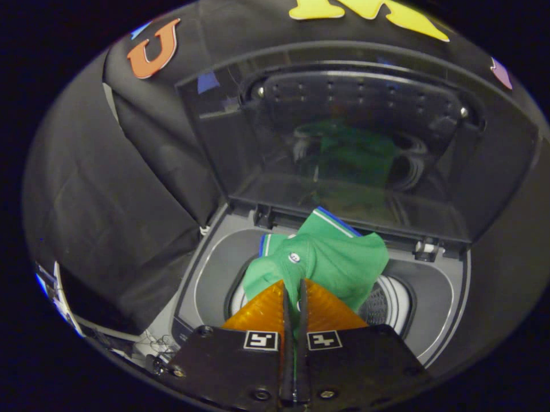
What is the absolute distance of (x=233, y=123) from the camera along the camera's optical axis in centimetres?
16.0

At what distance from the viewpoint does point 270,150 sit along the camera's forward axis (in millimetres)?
175

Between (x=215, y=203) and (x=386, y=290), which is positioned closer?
(x=386, y=290)

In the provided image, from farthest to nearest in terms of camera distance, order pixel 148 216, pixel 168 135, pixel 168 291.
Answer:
1. pixel 168 291
2. pixel 148 216
3. pixel 168 135

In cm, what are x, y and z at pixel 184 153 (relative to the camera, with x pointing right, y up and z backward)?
(-39.3, 25.6, -68.8)

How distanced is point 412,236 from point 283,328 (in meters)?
0.197

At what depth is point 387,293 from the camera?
20.1 cm

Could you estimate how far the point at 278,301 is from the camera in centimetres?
10.1

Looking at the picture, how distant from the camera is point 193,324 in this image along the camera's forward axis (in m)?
0.170

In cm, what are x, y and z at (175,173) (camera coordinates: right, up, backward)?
(-48.4, 18.0, -78.5)

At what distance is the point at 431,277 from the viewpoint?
0.483 feet

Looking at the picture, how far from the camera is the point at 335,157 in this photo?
0.497ft

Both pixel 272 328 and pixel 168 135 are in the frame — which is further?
pixel 168 135

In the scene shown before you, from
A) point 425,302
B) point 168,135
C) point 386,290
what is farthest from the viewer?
point 168,135

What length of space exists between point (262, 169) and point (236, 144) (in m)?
0.044

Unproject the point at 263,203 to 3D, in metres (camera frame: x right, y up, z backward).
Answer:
(-0.015, 0.004, -0.250)

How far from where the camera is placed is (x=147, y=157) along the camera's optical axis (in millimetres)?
667

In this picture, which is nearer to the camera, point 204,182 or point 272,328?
point 272,328

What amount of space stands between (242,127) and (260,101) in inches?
1.52

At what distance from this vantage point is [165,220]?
87.9 cm

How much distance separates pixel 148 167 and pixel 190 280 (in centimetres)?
73.3

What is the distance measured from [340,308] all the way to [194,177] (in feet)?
2.943

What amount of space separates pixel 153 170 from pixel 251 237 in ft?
2.470
